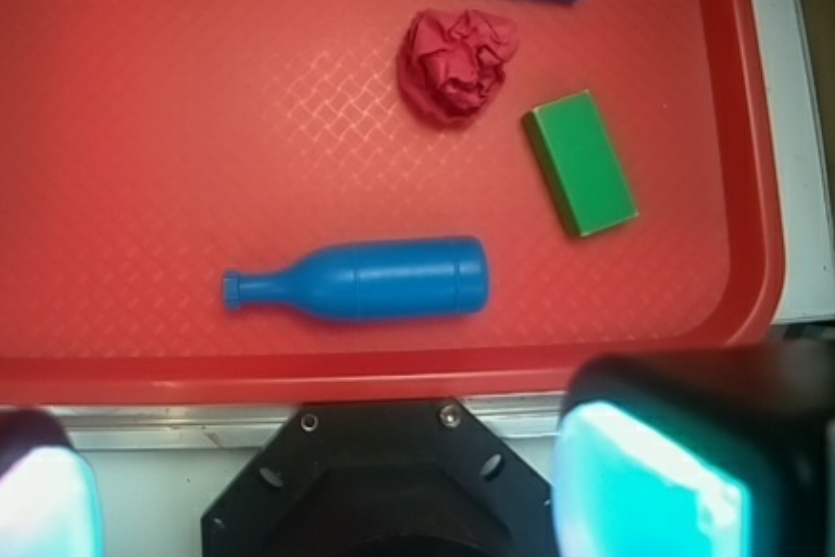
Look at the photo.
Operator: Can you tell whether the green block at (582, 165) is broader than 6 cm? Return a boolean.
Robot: false
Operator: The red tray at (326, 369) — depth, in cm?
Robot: It's roughly 27.3 cm from the lens.
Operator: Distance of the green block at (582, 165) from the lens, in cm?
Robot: Depth: 27.9 cm.
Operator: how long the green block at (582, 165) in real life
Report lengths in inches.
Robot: It's 2.4 in long.
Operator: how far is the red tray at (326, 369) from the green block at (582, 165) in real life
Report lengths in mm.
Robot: About 145 mm.
